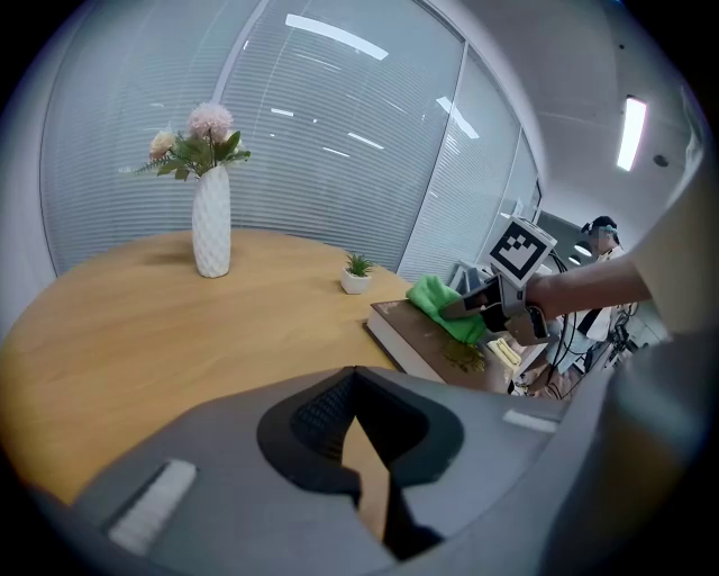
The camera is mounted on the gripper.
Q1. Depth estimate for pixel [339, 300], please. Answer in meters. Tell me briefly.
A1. Somewhere near 0.336 meters.

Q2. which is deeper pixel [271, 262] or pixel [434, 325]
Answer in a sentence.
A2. Pixel [271, 262] is further.

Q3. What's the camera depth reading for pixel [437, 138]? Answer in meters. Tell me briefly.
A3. Looks like 0.745 meters.

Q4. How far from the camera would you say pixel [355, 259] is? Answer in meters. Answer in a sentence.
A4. The camera is 0.363 meters from pixel [355, 259].

